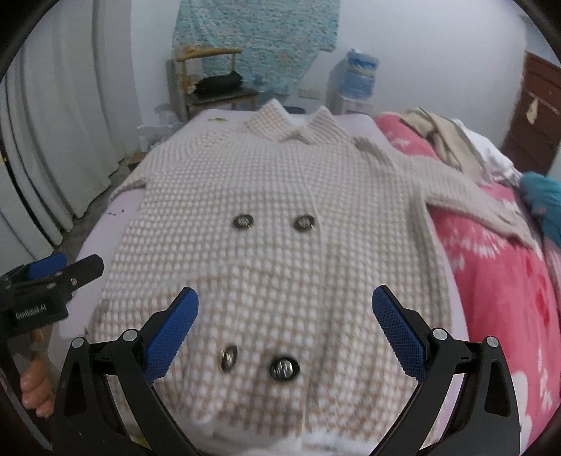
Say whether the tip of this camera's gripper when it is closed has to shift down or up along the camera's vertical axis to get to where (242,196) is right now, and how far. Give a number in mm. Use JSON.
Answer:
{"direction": "up", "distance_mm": 85}

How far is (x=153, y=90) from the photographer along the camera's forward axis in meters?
1.12

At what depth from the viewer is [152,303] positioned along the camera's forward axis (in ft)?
0.61

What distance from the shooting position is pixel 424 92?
125.0 centimetres

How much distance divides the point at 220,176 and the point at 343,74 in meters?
1.66

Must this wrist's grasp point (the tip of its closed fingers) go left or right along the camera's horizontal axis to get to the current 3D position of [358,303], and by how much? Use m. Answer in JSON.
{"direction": "right", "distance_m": 0.071}

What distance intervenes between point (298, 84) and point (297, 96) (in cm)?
10.6

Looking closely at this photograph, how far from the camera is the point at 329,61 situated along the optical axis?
1.29 m

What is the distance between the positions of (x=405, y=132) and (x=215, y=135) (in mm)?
497

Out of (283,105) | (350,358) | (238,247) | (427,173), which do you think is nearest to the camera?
(350,358)

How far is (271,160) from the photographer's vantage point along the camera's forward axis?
0.37 meters

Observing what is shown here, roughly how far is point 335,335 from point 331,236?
0.402 feet

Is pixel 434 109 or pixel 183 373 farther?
pixel 434 109

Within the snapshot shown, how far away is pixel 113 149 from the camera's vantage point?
3.526ft

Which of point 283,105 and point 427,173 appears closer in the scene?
point 427,173

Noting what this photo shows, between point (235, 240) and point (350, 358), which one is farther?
point (235, 240)

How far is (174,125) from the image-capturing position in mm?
1255

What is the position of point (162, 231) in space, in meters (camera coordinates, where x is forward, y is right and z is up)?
(0.255, -0.167, -0.001)

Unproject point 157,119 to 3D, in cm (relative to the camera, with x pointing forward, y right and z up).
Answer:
(129.3, -101.2, 87.4)

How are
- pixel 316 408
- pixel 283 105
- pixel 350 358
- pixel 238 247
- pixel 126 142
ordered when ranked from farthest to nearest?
1. pixel 283 105
2. pixel 126 142
3. pixel 238 247
4. pixel 350 358
5. pixel 316 408

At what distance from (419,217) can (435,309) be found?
134 mm

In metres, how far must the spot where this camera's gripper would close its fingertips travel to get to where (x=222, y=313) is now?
0.08

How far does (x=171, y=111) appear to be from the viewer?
139.7 cm

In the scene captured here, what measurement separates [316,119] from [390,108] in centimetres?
143.1

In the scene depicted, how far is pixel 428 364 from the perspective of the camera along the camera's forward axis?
53 millimetres

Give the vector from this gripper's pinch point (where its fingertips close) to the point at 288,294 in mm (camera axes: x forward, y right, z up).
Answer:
(76, 0, -26)

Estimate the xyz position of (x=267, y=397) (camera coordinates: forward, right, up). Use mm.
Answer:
(142, -17, -141)
